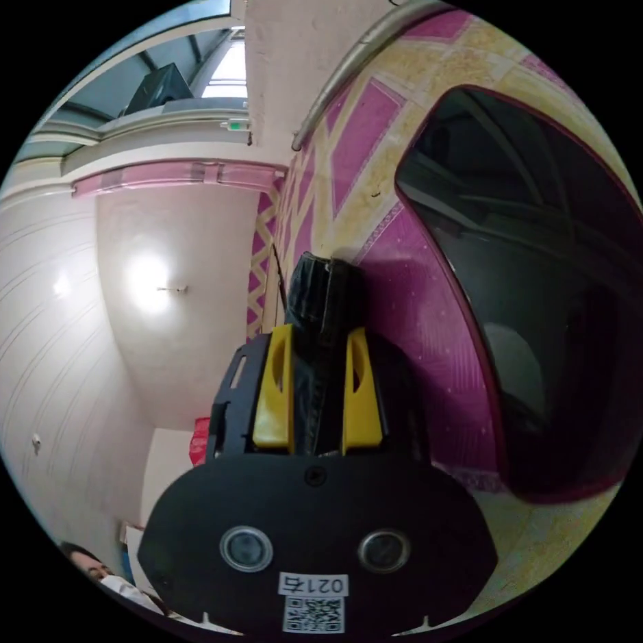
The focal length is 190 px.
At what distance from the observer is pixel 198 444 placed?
7.591ft

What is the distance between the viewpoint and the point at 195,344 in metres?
2.105

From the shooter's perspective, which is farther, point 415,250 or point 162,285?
point 162,285

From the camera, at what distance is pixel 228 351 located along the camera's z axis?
2.314m

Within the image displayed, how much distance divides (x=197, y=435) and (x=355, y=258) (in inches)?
143.74

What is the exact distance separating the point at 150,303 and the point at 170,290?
12.15 inches

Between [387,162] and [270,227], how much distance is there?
1825mm

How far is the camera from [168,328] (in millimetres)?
1873

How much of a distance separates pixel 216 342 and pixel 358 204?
8.068 ft

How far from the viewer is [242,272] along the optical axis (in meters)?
1.883

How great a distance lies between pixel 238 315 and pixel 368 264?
2.197 metres

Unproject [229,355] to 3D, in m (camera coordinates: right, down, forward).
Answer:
(-1.216, 0.435, 2.334)

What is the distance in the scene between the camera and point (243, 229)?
1.666 metres

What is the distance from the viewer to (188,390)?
2393mm

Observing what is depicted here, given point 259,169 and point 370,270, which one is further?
point 259,169

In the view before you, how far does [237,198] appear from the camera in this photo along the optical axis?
1.501m

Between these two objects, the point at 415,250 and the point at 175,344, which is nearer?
the point at 415,250

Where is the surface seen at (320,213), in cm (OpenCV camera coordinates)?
(-0.2, -19.7, 32.3)

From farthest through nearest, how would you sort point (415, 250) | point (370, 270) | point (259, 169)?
point (259, 169) > point (370, 270) > point (415, 250)

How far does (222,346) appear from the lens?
2253 mm

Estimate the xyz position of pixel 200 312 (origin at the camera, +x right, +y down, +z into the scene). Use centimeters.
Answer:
(-137.5, -10.8, 194.4)

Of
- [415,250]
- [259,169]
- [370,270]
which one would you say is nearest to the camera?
[415,250]

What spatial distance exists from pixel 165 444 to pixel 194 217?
3570mm
